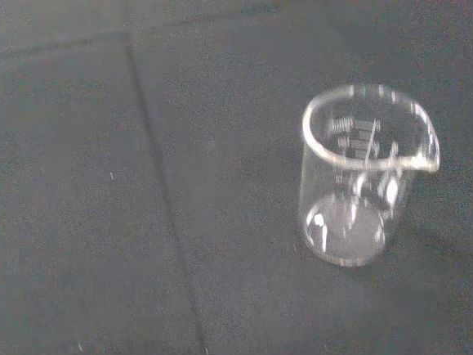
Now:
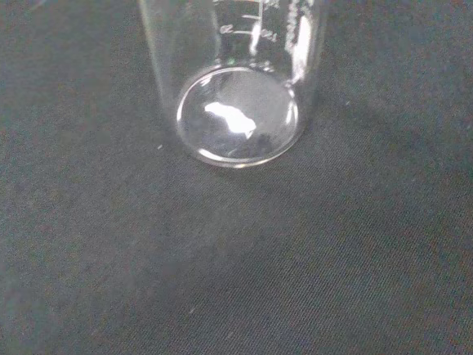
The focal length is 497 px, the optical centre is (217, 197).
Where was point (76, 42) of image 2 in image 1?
[232, 163]
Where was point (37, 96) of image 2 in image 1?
[210, 198]
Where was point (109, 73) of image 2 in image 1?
[256, 186]
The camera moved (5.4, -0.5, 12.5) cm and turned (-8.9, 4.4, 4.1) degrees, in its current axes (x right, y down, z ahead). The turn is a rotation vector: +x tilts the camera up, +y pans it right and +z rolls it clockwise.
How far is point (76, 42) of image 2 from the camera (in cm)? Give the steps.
In image 1: (232, 163)
Lens distortion: small
With the camera's turn undone = (232, 163) rotated by (8.9, -4.4, -4.1) degrees = (188, 84)
Shift in x = 188 - 76 = 112 px
Pixels from centre = 188 - 217 = -29 px
Depth = (focal length * move right - pixels from centre * move ahead) / shift = (497 * 5.4 - (-29) * 12.5) / 112 = (2683.8 - (-362.5)) / 112 = 3046.3 / 112 = 27.2 cm
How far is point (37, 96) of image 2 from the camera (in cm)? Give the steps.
In image 1: (210, 198)
Lens distortion: small
With the camera's turn undone = (210, 198) rotated by (8.9, -4.4, -4.1) degrees = (169, 122)
Shift in x = 169 - 37 = 132 px
Pixels from centre = 169 - 217 = -48 px
Depth = (focal length * move right - pixels from centre * move ahead) / shift = (497 * 5.4 - (-48) * 12.5) / 132 = (2683.8 - (-600)) / 132 = 3283.8 / 132 = 24.9 cm
